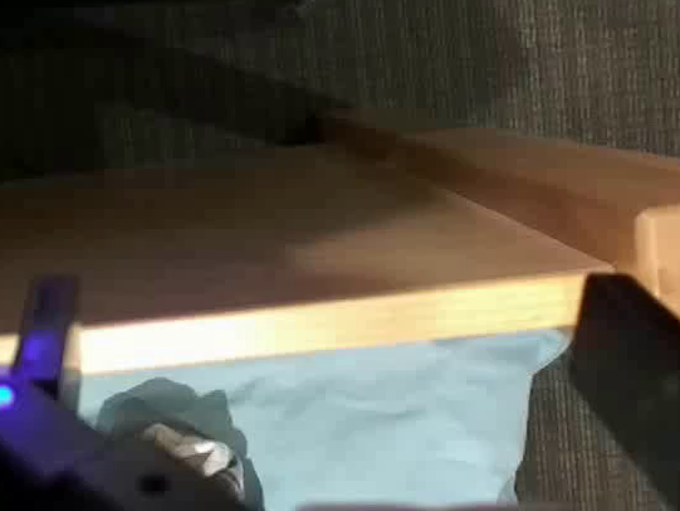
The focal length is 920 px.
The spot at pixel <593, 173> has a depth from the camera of 42 cm.
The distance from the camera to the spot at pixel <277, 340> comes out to 32 cm.
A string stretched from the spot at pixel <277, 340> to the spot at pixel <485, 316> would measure 7 cm.
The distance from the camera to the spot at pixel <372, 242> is 42 cm.
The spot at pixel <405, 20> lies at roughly 137 cm from the camera.
